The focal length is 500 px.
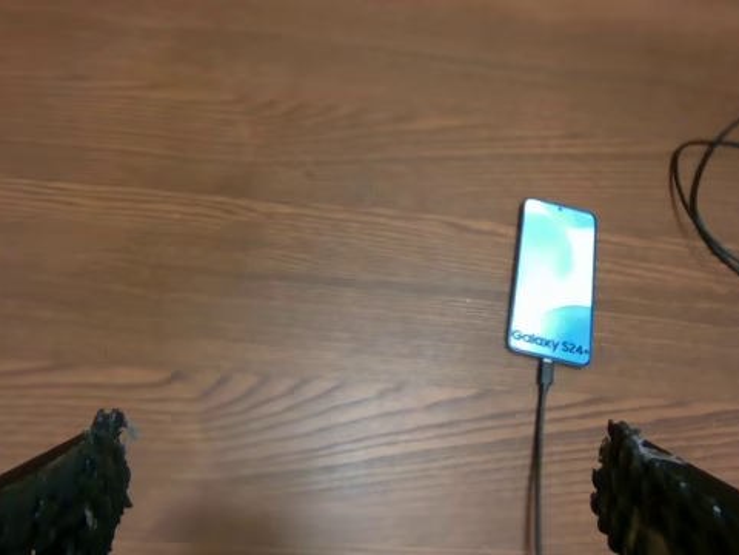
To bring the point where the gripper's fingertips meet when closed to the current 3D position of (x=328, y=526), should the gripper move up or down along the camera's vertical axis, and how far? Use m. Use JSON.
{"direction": "down", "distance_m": 0.151}

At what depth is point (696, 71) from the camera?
606 mm

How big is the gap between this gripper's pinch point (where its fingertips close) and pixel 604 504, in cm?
4.9

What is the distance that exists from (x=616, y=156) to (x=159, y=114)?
1.562 ft

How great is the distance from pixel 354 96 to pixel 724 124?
0.433 m

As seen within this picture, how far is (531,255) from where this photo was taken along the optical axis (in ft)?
1.544

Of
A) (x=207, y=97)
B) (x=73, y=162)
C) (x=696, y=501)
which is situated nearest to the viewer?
(x=696, y=501)

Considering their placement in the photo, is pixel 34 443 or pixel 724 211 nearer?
pixel 34 443

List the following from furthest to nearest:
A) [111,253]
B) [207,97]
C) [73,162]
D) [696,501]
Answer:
[207,97] → [73,162] → [111,253] → [696,501]

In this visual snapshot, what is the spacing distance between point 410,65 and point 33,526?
559mm

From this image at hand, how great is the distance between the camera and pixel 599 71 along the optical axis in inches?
23.04

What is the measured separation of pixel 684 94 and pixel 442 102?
0.987 feet

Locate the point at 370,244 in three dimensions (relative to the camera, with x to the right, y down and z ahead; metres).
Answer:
(0.001, -0.030, 0.461)

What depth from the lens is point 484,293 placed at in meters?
0.458

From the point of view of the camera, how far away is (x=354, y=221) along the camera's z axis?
468 millimetres

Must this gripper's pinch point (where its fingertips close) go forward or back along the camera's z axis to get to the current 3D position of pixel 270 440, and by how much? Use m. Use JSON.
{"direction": "forward", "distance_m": 0.292}

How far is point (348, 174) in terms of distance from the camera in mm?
487

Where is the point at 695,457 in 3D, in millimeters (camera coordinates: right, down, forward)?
(280, 154, 425)

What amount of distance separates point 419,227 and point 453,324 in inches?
3.87

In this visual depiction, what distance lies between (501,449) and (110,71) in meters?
0.514

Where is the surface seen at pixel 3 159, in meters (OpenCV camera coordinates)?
(-0.331, -0.107, 0.448)

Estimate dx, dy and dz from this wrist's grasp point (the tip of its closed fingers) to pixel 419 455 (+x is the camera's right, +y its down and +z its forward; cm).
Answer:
(4.1, 10.8, 30.2)

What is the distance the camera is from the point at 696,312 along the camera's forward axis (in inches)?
18.84

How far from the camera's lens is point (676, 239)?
1.665ft

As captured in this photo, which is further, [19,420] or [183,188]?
[183,188]

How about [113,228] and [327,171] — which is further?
[327,171]

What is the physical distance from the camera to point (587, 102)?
22.18 inches
